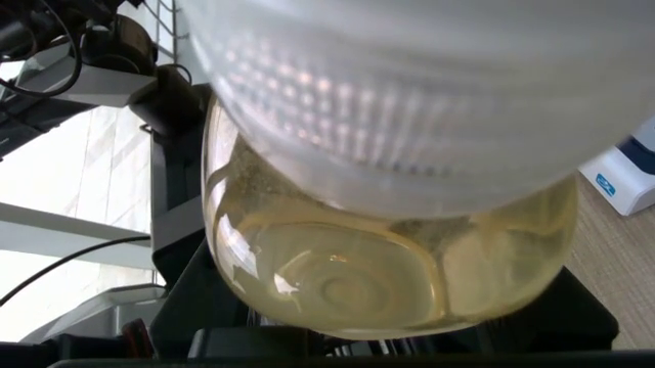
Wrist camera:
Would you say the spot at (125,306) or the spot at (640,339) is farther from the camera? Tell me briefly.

My answer is the spot at (125,306).

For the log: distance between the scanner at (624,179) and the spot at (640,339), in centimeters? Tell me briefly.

Around 11.7 centimeters, point to point.

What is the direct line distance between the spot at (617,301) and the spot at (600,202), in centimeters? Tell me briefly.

roughly 7.9 centimeters

